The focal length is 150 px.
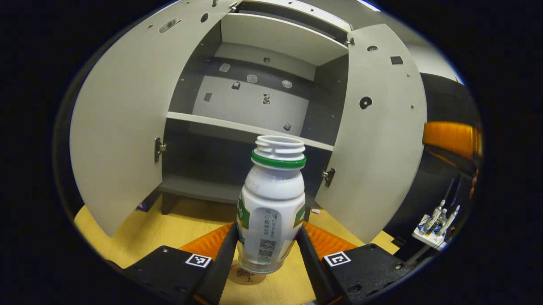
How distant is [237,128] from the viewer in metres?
0.32

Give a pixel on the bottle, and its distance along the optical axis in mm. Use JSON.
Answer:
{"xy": [271, 211], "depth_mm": 84}

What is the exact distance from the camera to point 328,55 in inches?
17.61

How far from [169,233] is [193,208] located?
147 mm

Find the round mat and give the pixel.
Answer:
(246,274)

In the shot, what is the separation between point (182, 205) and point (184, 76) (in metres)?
0.46

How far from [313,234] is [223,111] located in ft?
1.88

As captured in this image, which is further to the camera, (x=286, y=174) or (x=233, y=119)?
(x=233, y=119)

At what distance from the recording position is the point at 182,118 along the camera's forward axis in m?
0.28

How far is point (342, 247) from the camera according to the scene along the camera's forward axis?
0.07m

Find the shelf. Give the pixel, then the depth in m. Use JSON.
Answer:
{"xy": [196, 189], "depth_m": 0.314}

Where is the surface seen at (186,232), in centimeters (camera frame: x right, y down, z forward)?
(-23.4, 24.9, 28.2)

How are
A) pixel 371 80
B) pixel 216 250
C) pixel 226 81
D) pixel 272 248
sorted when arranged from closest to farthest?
pixel 216 250 < pixel 272 248 < pixel 371 80 < pixel 226 81

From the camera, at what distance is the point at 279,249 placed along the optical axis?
0.314 feet

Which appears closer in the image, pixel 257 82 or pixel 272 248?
pixel 272 248

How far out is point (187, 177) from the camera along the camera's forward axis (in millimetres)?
353

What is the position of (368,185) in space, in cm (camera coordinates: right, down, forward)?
(21.7, 8.1, 25.5)

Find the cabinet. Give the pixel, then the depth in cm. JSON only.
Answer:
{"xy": [250, 104], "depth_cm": 56.8}

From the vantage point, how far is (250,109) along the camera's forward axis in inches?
22.61

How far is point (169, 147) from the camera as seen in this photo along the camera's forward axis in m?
0.33

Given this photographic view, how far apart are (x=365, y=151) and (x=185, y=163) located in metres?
0.55
